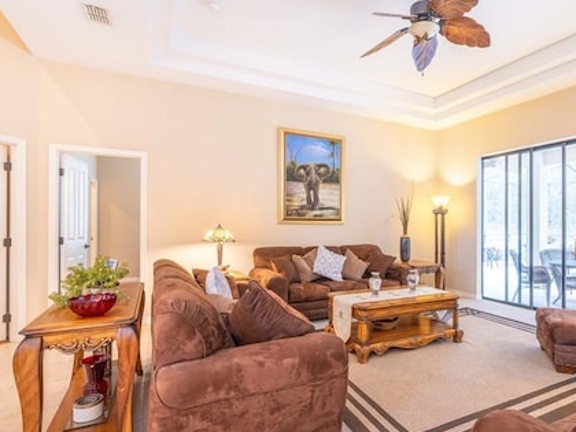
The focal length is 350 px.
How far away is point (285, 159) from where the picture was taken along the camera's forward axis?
17.6 feet

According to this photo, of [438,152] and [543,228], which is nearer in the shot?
[543,228]

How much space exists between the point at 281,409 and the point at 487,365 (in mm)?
2126

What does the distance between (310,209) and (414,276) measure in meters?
2.17

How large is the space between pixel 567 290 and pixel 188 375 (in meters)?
5.12

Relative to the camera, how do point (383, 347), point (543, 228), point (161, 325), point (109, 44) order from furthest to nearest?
point (543, 228), point (109, 44), point (383, 347), point (161, 325)

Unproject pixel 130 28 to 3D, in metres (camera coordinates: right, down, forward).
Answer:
(-1.39, -1.72, 3.59)

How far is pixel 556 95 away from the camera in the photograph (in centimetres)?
428

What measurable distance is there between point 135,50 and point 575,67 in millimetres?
4890

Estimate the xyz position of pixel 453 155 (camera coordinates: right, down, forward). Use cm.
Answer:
(300, -108, 599)

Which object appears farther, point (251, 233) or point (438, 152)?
point (438, 152)

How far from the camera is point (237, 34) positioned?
413 centimetres

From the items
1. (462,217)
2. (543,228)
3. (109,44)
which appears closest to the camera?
(109,44)

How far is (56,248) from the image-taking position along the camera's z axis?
4.51 metres

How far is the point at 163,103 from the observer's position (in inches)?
191

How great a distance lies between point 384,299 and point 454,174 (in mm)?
3646

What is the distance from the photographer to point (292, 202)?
538 cm

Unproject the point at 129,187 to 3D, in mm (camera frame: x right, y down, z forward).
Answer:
(-3059, -555, 7700)

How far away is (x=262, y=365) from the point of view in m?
1.73

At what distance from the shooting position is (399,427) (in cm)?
209

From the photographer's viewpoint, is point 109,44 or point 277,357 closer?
point 277,357

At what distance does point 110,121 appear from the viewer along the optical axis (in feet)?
15.2

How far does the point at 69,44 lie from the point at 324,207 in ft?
11.6
